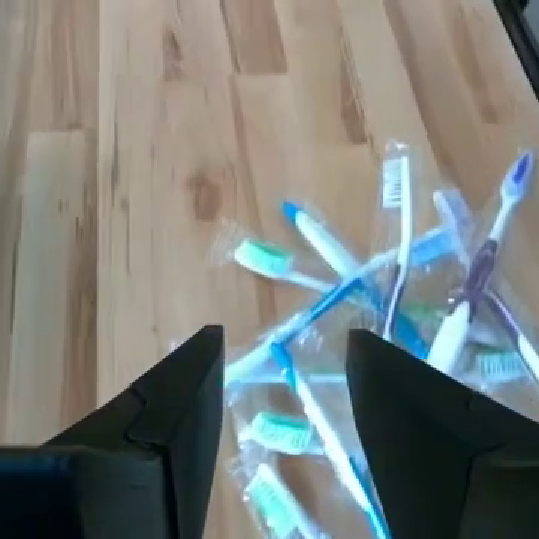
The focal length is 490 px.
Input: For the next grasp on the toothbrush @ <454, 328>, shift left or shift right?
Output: Right.
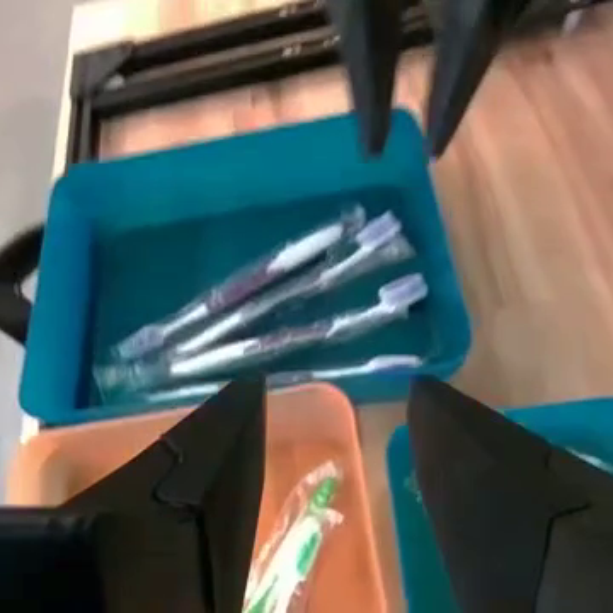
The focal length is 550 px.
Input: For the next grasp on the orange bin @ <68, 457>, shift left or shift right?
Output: Left.
